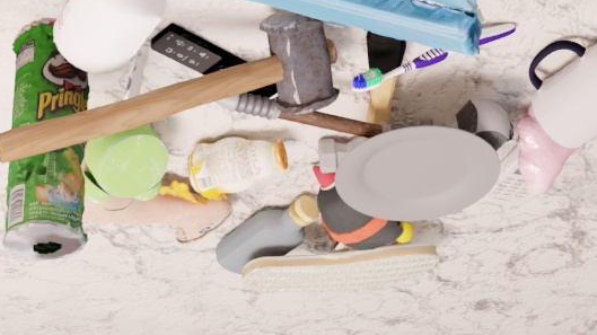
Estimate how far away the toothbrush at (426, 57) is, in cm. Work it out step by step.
Edges: (351, 86), (515, 23)
Real span across the line of sight: about 17.4 cm
Span in the image = sqrt((515 - 351)^2 + (86 - 23)^2) = 176 px
Focal length: about 1040 px
Distance from the camera = focal length * real span / span in the image = 1040 * 17.4 / 176 = 102.8 cm
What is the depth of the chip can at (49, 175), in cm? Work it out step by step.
Edges: (48, 21), (45, 259)
Real span across the line of sight: about 21.9 cm
Span in the image = sqrt((48 - 45)^2 + (259 - 21)^2) = 238 px
Distance from the camera = focal length * real span / span in the image = 1040 * 21.9 / 238 = 95.7 cm
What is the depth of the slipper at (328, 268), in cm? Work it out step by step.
Edges: (241, 280), (437, 261)
Real span across the line of sight: about 25.7 cm
Span in the image = sqrt((437 - 241)^2 + (280 - 261)^2) = 197 px
Distance from the camera = focal length * real span / span in the image = 1040 * 25.7 / 197 = 135.7 cm
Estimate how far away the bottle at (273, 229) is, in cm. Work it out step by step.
Edges: (216, 255), (319, 213)
Real span across the line of sight: about 14.3 cm
Span in the image = sqrt((319 - 216)^2 + (255 - 213)^2) = 111 px
Distance from the camera = focal length * real span / span in the image = 1040 * 14.3 / 111 = 134.0 cm
